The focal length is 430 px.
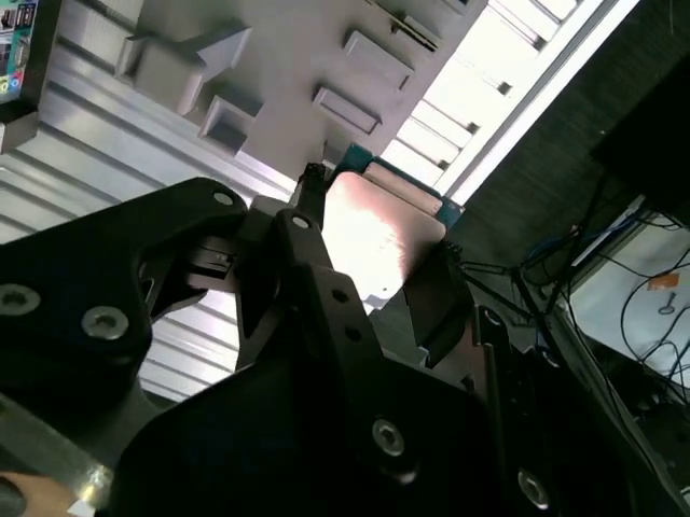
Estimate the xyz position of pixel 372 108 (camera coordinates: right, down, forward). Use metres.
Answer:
(0.024, -0.123, 0.354)

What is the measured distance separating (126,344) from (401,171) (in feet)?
0.322

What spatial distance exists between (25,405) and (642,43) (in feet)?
4.604

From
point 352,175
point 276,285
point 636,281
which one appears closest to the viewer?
point 276,285

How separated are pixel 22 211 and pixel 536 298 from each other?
143.0 centimetres

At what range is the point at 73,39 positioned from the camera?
33.7 centimetres

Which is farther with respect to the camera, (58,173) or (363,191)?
(58,173)

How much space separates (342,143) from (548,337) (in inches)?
37.20

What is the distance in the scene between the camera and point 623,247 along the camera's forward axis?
1.243m

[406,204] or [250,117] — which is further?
[250,117]

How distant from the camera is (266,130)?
0.368 metres

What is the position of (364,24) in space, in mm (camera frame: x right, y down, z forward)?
(16, -176, 321)

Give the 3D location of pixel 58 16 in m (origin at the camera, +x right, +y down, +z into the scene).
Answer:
(-0.210, -0.177, 0.312)

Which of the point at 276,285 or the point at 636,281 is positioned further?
the point at 636,281

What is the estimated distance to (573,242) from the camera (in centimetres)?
128.4

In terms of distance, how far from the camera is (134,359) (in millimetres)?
62

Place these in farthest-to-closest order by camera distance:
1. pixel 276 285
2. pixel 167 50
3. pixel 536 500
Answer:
pixel 167 50
pixel 276 285
pixel 536 500

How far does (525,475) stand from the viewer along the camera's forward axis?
68 millimetres

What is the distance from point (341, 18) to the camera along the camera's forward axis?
319mm

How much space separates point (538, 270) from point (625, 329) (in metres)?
0.384

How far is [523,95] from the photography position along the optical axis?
0.354 meters

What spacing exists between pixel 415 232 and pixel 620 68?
4.203ft

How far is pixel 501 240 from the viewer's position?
55.53 inches
